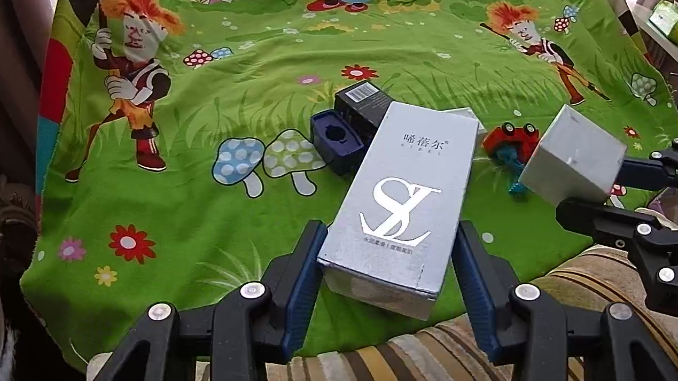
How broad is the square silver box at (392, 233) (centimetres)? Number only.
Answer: 4.0
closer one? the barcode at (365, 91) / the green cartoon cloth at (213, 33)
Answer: barcode
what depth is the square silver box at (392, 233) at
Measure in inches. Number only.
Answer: 4.2
